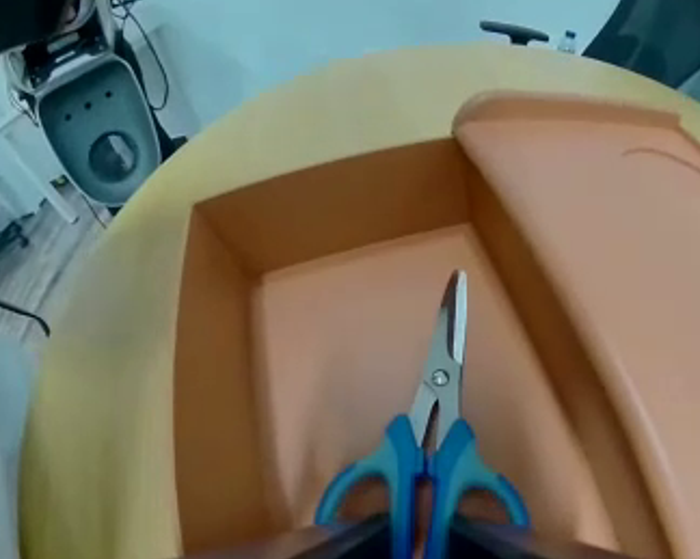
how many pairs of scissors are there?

just one

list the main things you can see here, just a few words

scissors, open box, round table, bottle, cables

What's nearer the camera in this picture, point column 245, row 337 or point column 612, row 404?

Point column 612, row 404

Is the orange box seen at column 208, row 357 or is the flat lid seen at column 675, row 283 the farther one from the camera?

The orange box

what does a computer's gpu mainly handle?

graphics and parallel calculations

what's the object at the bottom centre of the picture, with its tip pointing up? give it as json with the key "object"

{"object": "scissors"}

